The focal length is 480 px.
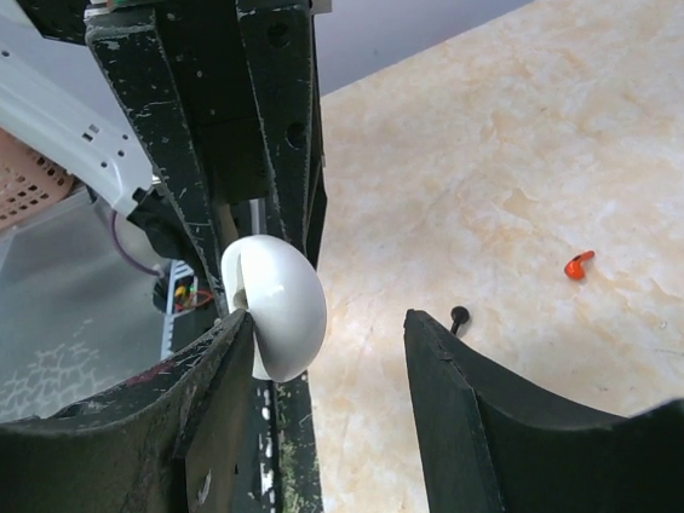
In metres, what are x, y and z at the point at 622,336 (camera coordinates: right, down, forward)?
(0.215, 0.062, 0.359)

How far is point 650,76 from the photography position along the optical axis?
19.28 inches

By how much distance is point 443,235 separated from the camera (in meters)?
0.477

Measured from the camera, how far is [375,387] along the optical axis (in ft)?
1.356

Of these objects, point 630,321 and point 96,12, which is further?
point 630,321

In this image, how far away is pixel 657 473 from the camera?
0.038 metres

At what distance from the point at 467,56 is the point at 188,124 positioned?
22.20 inches

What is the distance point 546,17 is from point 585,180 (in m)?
0.292

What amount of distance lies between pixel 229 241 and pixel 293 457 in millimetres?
288

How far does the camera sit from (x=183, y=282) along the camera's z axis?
58.2cm

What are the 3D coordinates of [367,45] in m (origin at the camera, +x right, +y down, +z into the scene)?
(0.038, -0.318, 0.710)

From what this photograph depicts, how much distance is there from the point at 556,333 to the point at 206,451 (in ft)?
1.154

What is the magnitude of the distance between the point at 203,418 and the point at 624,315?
37.3 cm

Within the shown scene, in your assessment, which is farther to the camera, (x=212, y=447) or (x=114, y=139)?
(x=114, y=139)

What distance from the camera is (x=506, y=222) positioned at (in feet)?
1.503

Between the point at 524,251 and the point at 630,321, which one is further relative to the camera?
the point at 524,251

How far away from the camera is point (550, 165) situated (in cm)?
47.6

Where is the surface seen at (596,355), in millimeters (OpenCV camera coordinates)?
(194, 75, 359)

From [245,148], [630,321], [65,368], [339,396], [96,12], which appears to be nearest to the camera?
[96,12]

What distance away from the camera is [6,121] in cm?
39.5

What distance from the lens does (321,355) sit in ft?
1.489

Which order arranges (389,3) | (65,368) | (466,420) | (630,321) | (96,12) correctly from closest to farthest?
(466,420) → (96,12) → (630,321) → (65,368) → (389,3)

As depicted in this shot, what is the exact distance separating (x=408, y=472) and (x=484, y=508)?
1.055 ft
